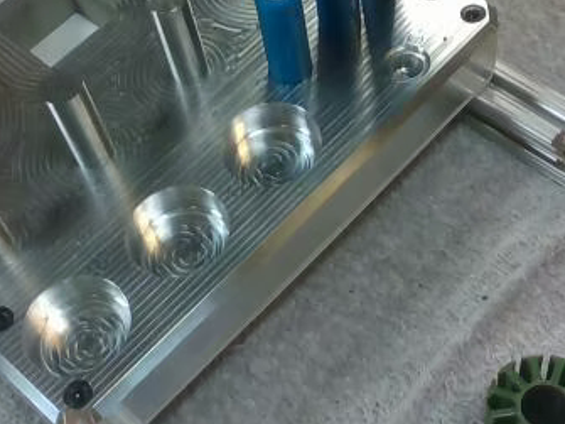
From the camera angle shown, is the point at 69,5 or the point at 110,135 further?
the point at 69,5

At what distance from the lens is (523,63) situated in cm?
46.7

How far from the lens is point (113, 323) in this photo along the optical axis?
362mm

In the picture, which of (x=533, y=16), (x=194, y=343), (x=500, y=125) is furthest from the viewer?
(x=533, y=16)

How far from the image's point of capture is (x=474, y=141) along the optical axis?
0.447 metres

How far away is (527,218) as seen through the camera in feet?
1.389

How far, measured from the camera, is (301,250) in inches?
15.36

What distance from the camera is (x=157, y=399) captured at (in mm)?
370

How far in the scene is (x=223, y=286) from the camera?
367 millimetres

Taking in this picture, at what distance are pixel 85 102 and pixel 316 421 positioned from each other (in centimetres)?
14.7

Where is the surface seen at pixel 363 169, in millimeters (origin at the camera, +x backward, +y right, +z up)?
(-393, 31, 16)

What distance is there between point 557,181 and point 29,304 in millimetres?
219

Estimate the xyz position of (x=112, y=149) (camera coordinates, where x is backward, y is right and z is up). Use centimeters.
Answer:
(-39.9, -6.6, 2.4)

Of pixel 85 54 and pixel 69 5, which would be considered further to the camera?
pixel 69 5

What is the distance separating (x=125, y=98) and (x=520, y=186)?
0.550ft

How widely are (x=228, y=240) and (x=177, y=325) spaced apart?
1.46 inches

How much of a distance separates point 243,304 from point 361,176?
67 millimetres

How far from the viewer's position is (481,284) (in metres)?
0.410

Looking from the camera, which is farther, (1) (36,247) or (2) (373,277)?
(2) (373,277)

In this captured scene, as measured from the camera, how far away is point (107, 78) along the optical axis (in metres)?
0.420

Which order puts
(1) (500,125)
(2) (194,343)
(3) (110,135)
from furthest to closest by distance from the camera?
1. (1) (500,125)
2. (3) (110,135)
3. (2) (194,343)

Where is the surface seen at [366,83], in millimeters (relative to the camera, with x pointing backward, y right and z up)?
(-402, 33, 50)

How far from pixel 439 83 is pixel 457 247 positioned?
6.8cm
